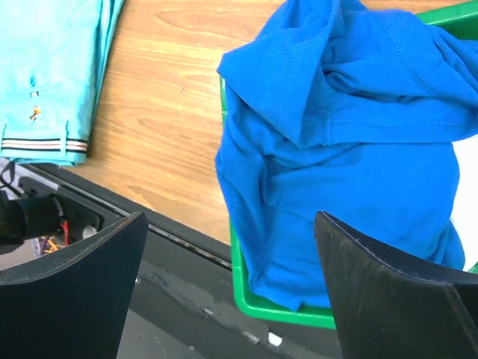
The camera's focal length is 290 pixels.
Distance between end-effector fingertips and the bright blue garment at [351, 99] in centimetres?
15.9 cm
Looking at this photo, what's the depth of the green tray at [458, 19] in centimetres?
20.3 cm
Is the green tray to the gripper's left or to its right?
Right
